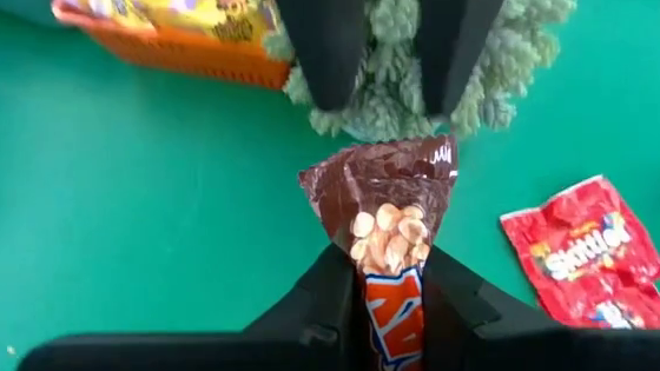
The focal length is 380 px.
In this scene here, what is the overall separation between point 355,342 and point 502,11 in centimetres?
15.6

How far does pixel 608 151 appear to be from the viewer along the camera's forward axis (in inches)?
10.67

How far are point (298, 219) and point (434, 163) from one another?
0.575 feet

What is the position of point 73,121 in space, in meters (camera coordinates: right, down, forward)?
(-0.185, -0.046, 0.276)

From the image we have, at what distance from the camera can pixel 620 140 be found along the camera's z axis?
27.4 cm

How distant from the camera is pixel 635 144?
27.3cm

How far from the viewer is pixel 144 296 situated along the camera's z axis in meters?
0.236

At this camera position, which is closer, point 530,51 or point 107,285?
point 530,51

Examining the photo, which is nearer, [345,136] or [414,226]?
[414,226]

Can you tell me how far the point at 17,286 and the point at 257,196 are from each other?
15.8cm

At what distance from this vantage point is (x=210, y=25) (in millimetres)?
217

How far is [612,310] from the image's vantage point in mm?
228

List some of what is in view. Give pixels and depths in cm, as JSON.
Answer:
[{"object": "brown peanut bar", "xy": [387, 222], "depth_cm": 8.1}]

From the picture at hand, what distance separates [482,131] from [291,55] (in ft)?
0.508

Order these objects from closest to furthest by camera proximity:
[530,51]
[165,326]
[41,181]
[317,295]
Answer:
[317,295] → [530,51] → [165,326] → [41,181]

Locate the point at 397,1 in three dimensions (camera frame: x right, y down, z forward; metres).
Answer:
(0.028, -0.075, 0.156)

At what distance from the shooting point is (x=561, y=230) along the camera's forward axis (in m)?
0.242

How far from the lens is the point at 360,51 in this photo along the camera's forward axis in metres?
0.097
